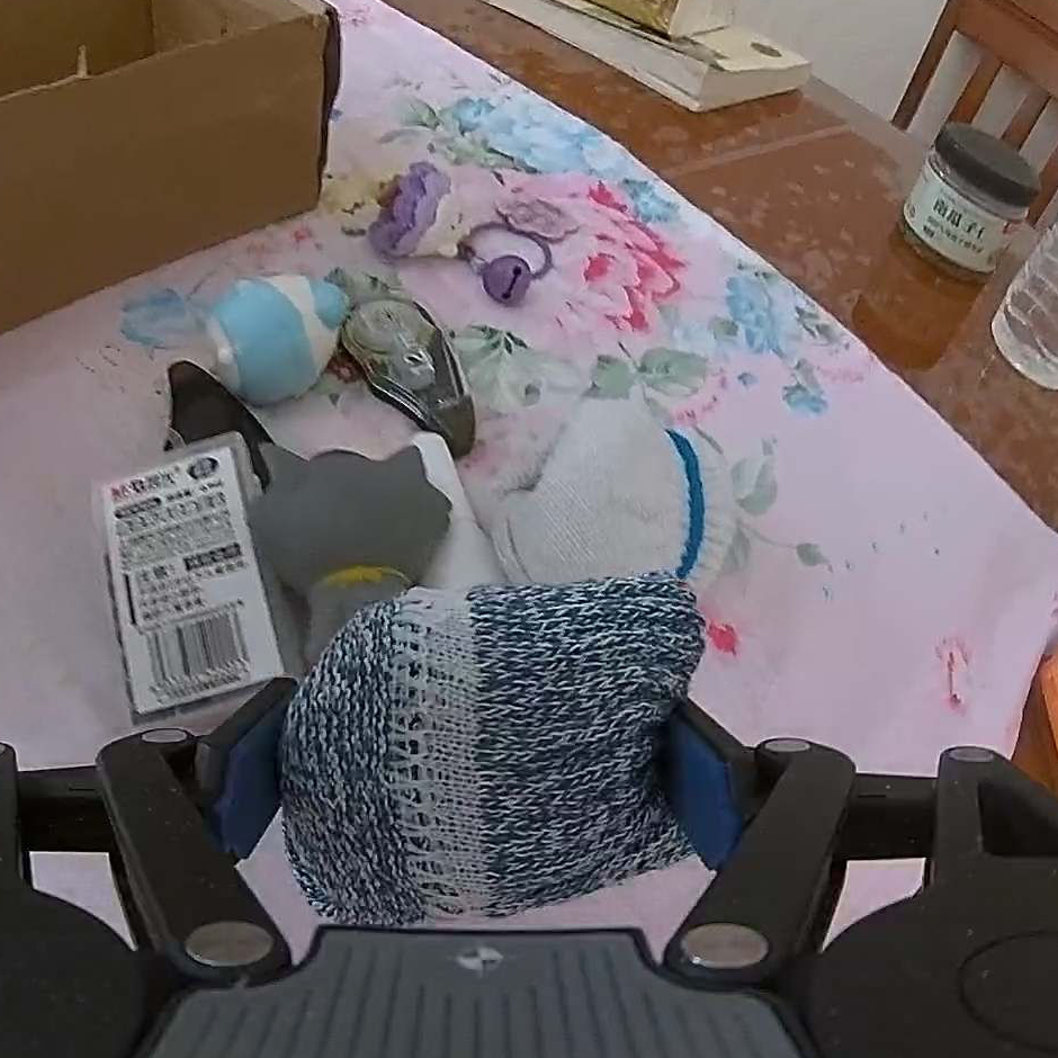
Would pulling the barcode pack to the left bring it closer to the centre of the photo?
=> No
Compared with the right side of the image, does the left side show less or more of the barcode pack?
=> More
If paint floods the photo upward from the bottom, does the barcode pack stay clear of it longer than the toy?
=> No
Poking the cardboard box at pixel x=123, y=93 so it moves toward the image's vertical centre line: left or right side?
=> Left
